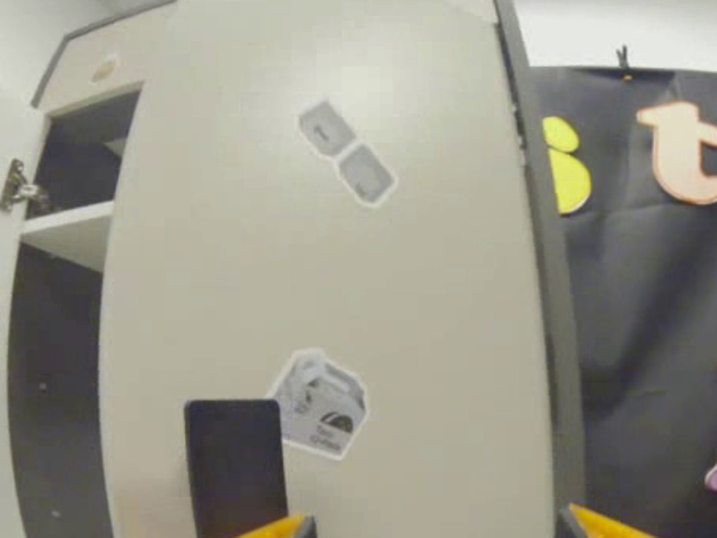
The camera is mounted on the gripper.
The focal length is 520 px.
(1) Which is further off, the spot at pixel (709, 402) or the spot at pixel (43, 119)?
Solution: spot at pixel (709, 402)
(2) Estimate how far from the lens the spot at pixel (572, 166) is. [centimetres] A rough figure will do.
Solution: 90
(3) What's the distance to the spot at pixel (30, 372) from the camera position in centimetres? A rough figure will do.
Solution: 44
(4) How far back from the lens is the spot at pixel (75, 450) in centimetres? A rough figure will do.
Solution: 48
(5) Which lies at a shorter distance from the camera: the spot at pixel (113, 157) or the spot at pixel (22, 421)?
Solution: spot at pixel (22, 421)
